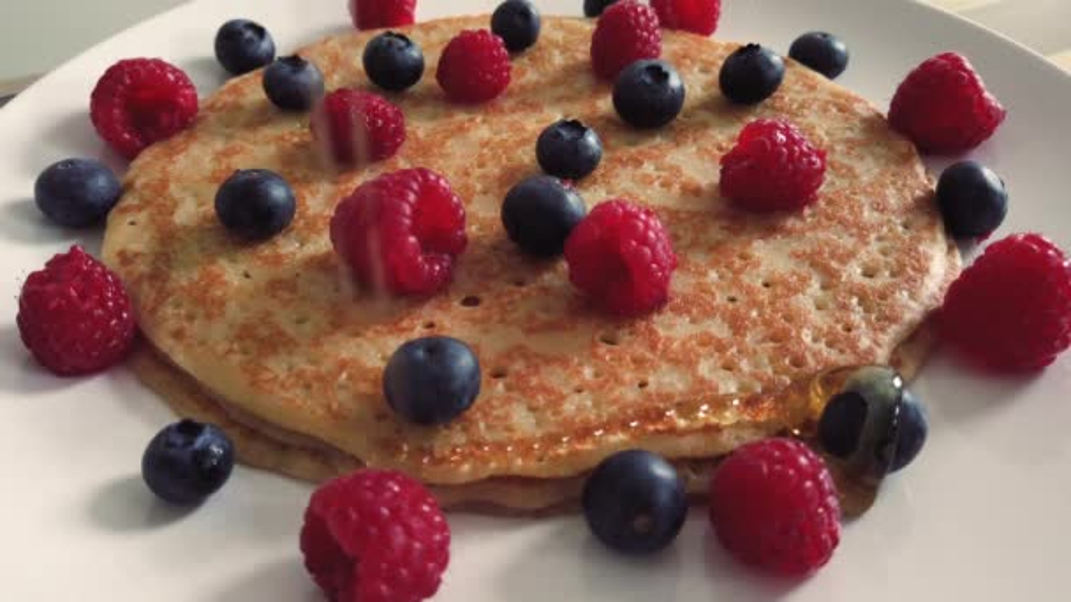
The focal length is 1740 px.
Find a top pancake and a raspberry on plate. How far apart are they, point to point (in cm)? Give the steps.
Top pancake: at (513, 300), depth ≈ 29.1 cm
Raspberry on plate: at (1011, 305), depth ≈ 28.3 cm
Offset across the image ≈ 8.1 cm
Depth offset = 29.1 − 28.3 = 0.8 cm
Distance = √(offset across the image² + depth offset²) = √(8.1² + 0.8²) = 8.1 cm
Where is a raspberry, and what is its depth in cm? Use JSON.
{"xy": [775, 507], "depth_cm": 24.7}
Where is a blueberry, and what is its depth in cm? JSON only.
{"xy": [635, 502], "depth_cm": 25.1}
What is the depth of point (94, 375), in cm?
28.7
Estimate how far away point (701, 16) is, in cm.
36.9
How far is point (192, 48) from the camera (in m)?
0.37
